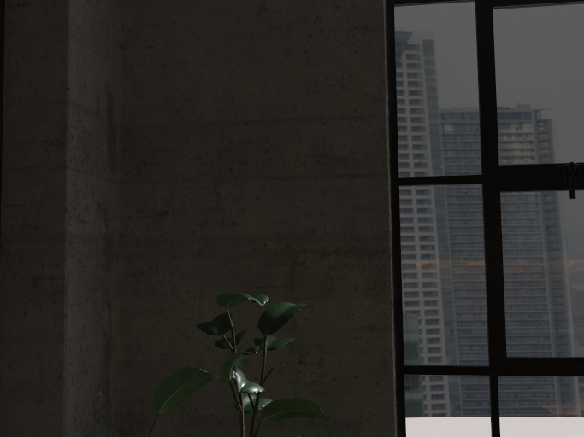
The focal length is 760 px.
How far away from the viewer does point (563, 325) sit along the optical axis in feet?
8.16

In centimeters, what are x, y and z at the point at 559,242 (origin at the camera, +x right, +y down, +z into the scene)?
(86, 8, 250)

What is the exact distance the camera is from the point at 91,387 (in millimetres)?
2334

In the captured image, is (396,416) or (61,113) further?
(396,416)

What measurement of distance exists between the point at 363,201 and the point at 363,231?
0.10 m

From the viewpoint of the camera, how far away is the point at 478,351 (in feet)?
8.24

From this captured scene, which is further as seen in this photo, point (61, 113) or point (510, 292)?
point (510, 292)

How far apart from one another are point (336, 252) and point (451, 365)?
1.73 feet

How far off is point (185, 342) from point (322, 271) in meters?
0.52

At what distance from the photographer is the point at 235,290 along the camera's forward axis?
2543 millimetres

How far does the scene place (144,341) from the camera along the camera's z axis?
2.57m

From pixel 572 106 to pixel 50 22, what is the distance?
1.68 m

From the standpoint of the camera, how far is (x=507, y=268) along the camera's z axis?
252 cm

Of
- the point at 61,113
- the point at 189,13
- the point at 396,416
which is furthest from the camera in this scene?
the point at 189,13

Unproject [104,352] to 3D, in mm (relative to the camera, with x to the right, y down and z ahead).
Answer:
(-609, 438, 2450)

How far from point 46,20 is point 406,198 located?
4.21 feet

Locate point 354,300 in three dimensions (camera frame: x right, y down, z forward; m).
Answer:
(0.20, 0.27, 2.50)

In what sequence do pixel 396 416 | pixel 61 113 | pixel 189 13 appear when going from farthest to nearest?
pixel 189 13 > pixel 396 416 > pixel 61 113

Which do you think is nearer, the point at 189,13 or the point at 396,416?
the point at 396,416

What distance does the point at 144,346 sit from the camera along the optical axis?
2569 mm

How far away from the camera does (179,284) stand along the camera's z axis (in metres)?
2.57

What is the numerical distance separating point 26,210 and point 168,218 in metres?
0.53

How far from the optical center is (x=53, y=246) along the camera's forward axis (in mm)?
2174
